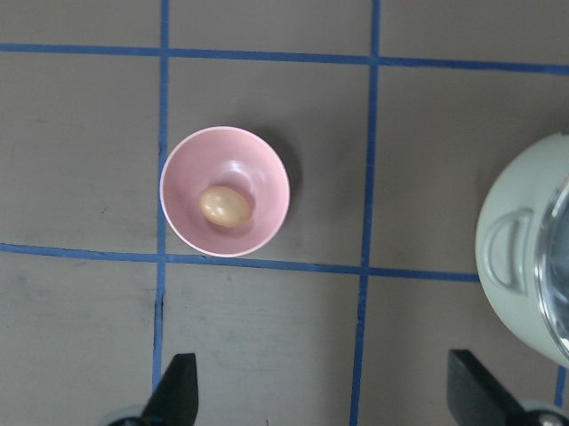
How far past the fingertips, in the pointing direction, is the point seen at <223, 204>? Reply in plain English.
=> The along-axis distance from the fingertips to the point seen at <223, 204> works out to 11.7 inches.
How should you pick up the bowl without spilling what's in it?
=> Grip one side of the rim gently and lift slowly, keeping the bowl level.
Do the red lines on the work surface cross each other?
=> The lines do cross each other, but they are blue, not red.
Exercise: find the lateral displacement from the fingertips to the point seen at <223, 204>. Reply in plain English.
=> Seen from the wrist camera, the point seen at <223, 204> is offset from the fingertips by 3.2 inches to the left.
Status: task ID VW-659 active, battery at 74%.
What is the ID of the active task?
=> The active task ID is VW-659.
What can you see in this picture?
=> A pink bowl holding a small yellowish oval object sits on a grey surface with blue grid lines, with part of a large pale rounded object at the right and dark gripper fingers at the bottom.
